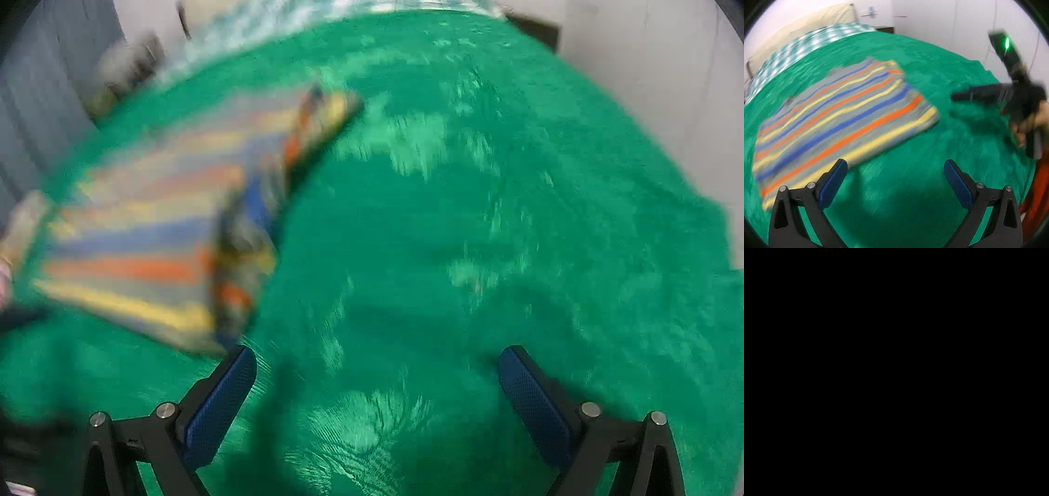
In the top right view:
(1) Is the distance from the camera to the striped knit sweater at pixel (835, 118) greater than the distance to the green bedspread at pixel (934, 149)? Return JSON.
Solution: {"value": true}
(2) Next, the distance between the striped knit sweater at pixel (835, 118) and pixel (795, 120). (in inches) Return JSON.
Solution: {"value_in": 4.5}
(3) Is pixel (870, 35) more remote from the camera than pixel (795, 120)? Return JSON.
Solution: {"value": true}
(4) please estimate depth for pixel (918, 30)
(in inches) Return JSON.
Solution: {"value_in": 44.8}
(5) please estimate depth for pixel (959, 38)
(in inches) Return JSON.
Solution: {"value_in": 30.2}
